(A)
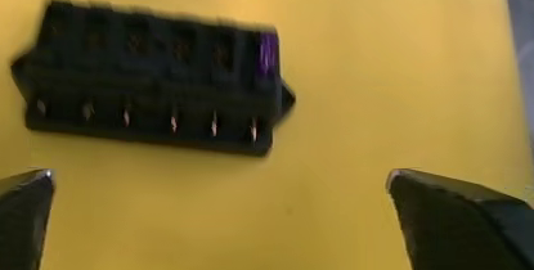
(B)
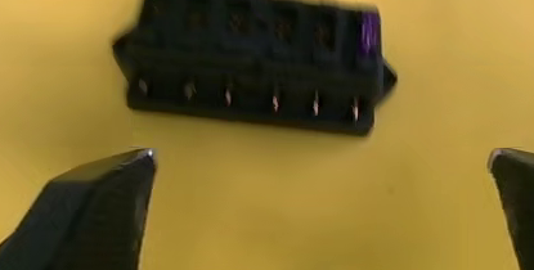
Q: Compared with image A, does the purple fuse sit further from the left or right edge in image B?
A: left
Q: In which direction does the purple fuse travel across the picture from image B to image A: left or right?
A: left
